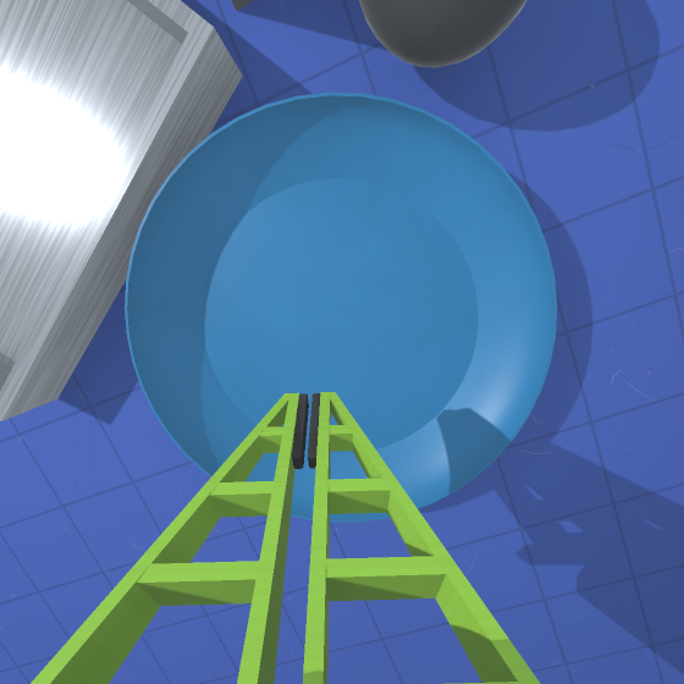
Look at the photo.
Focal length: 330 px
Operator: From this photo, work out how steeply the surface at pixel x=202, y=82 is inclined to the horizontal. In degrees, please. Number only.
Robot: 90
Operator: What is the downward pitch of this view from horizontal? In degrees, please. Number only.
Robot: 78
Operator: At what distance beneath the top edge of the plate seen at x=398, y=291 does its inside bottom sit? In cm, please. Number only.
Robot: 2.0
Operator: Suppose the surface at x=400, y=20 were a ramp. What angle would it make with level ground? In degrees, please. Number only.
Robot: 77
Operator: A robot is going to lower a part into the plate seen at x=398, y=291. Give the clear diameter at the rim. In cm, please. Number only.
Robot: 16.3
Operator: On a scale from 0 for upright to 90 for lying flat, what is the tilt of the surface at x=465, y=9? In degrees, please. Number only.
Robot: 27
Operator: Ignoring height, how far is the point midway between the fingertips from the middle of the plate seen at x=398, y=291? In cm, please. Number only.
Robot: 1.5
